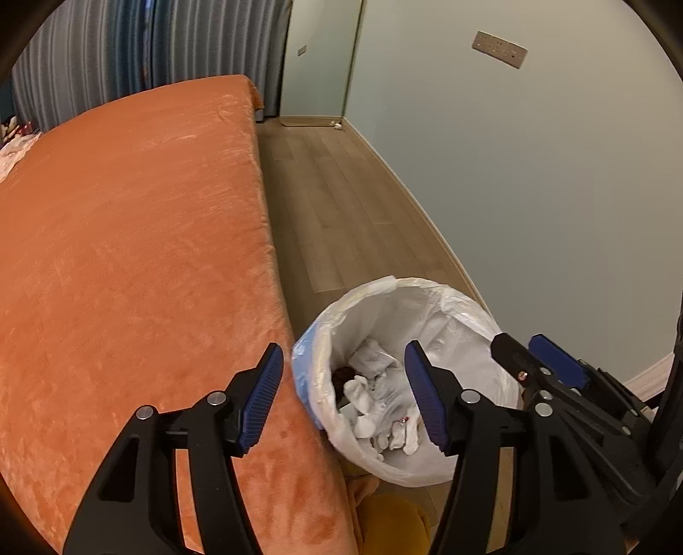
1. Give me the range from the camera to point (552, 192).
approximately 23 in
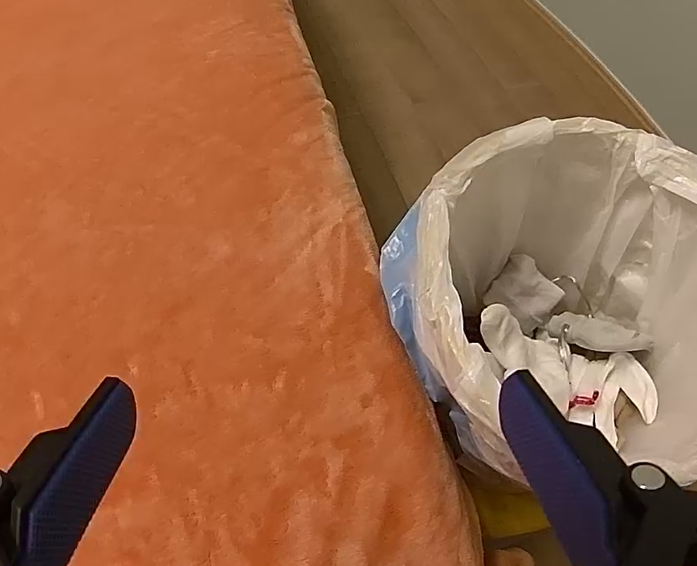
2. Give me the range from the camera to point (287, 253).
approximately 12 in
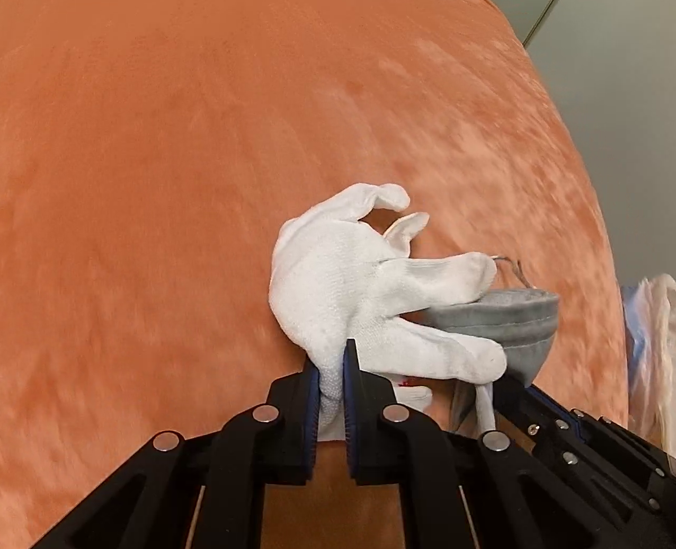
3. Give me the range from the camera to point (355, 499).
approximately 5 in
